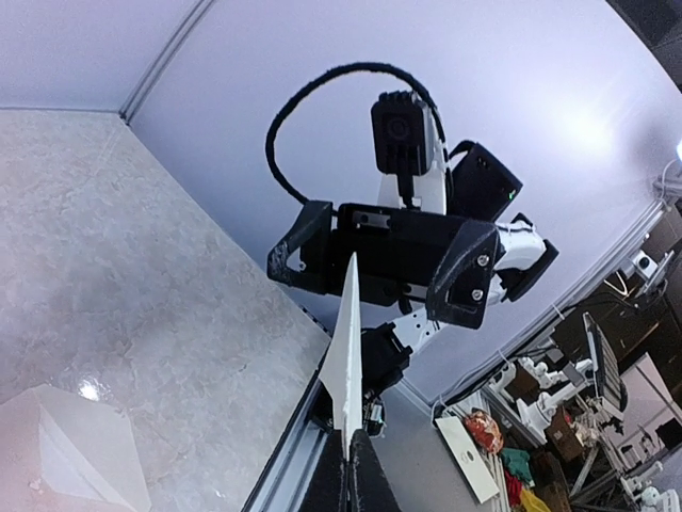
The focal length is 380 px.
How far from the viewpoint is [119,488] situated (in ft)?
0.838

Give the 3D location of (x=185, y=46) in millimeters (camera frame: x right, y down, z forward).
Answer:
(-362, -486, 728)

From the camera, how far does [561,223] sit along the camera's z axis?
0.666 metres

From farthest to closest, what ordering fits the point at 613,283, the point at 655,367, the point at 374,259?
the point at 655,367
the point at 613,283
the point at 374,259

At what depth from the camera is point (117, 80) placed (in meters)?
0.673

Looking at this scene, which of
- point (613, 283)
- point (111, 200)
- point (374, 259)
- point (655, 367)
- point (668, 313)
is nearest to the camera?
point (374, 259)

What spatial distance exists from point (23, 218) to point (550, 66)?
90.9cm

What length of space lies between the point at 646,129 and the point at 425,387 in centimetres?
75.4

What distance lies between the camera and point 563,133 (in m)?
0.623

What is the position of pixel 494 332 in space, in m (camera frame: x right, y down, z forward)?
(0.325, 0.160, 0.747)

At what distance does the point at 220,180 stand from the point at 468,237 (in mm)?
690

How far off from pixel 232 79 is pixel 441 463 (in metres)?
0.908

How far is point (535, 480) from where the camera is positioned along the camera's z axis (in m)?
2.649

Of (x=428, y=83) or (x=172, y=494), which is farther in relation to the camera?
(x=428, y=83)

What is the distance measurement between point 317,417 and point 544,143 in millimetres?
636

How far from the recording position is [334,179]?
2.428 ft

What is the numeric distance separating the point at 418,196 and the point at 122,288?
39.1 cm

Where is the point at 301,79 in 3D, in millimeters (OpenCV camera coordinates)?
(-83, -357, 701)

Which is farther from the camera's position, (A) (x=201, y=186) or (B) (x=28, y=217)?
(A) (x=201, y=186)

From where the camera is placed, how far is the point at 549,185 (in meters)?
0.654

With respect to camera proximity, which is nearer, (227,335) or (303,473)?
(303,473)

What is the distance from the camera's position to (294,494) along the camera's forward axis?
39.4cm

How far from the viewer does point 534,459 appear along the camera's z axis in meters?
2.807
